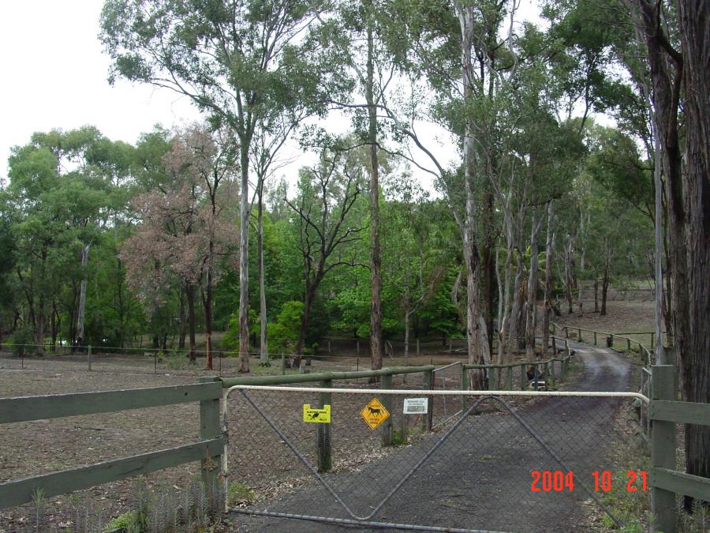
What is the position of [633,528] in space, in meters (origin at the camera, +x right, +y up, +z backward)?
(2.23, -2.10, -4.99)

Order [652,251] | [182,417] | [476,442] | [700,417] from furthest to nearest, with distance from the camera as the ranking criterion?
[652,251]
[182,417]
[476,442]
[700,417]

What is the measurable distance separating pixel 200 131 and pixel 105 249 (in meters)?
21.2

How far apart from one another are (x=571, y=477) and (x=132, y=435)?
8531mm

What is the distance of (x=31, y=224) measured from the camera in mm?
42031

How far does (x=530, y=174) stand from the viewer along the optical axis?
20.5 metres

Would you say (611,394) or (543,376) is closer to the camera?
(611,394)

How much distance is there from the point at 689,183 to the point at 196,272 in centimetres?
3386

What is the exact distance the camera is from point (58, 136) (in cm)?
5641

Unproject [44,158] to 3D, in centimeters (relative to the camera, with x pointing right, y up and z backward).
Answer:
(-2342, 815, -4688)

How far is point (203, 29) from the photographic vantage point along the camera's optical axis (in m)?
33.1

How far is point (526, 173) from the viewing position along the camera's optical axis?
20672 millimetres

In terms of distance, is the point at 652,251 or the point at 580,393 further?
the point at 652,251

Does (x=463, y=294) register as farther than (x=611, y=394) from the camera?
Yes

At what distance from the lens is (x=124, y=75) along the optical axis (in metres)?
33.7

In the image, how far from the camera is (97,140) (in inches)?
2270

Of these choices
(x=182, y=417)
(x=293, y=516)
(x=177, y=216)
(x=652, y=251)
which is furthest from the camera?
(x=652, y=251)

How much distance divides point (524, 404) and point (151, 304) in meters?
31.7

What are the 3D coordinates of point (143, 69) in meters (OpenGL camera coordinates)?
(-11.49, 10.66, -33.72)

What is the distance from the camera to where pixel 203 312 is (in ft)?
200

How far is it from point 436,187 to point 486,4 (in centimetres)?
685

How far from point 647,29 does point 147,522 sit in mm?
10473

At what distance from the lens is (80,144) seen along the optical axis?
5709cm
